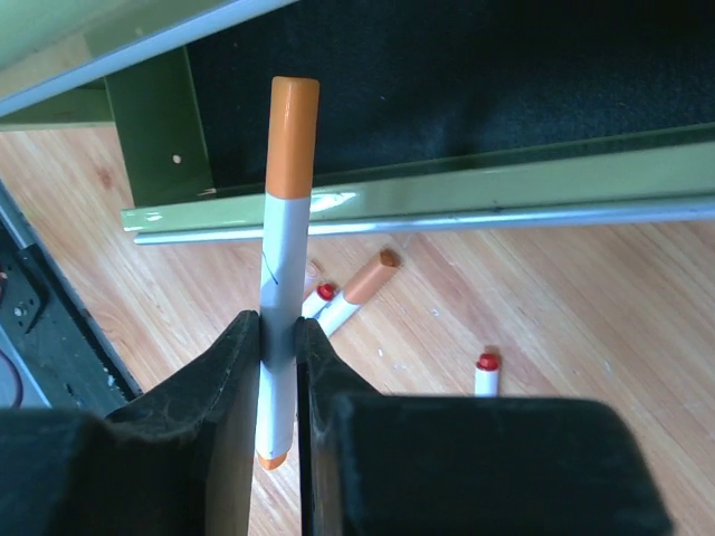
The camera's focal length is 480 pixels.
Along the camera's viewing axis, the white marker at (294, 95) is 0.119 meters out.
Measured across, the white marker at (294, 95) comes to 0.012 meters.
